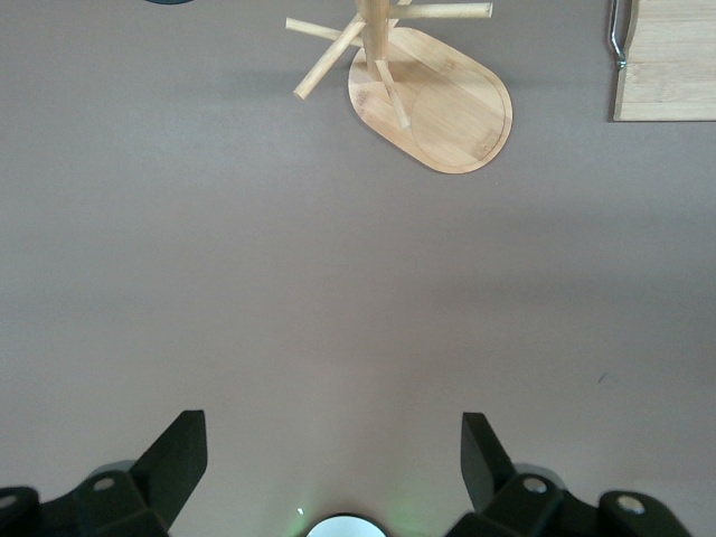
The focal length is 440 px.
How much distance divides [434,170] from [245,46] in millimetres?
294

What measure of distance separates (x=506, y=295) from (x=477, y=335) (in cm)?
7.1

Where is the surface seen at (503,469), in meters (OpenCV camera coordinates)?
(0.038, 0.052, 0.115)

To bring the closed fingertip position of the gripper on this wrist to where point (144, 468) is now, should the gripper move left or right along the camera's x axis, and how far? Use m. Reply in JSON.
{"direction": "left", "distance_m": 0.048}

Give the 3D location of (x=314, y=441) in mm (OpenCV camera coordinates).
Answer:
(-74, 266, 685)

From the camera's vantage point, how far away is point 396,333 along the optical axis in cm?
63.7

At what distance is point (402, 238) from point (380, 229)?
0.105 ft

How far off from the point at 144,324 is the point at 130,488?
2.006ft

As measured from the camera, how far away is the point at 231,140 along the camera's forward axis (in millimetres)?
584

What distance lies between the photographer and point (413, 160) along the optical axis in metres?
0.579

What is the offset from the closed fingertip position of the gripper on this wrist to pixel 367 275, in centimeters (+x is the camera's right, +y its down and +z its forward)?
(1.9, -5.9, 45.4)

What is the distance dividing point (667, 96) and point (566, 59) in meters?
0.130

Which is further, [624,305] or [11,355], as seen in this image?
[11,355]

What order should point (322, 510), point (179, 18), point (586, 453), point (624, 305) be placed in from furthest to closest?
1. point (322, 510)
2. point (586, 453)
3. point (624, 305)
4. point (179, 18)

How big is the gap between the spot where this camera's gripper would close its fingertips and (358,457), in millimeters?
572

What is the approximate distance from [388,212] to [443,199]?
0.076 meters

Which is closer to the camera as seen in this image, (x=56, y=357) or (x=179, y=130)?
(x=179, y=130)

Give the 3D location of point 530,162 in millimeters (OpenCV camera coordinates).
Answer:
(224, -146, 572)

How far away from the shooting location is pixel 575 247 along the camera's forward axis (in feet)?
1.952

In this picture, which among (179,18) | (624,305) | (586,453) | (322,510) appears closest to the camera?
(179,18)

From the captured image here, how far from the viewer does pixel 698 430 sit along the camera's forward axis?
2.127ft

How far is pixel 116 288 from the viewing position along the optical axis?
0.641 metres

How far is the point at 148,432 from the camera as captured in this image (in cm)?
69.7

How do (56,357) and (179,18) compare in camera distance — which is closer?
(179,18)

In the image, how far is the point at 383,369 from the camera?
0.651 metres

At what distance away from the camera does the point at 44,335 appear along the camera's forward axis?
2.183ft

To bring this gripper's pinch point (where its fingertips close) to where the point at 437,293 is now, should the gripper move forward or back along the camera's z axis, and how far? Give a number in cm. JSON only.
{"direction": "forward", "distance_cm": 45.5}
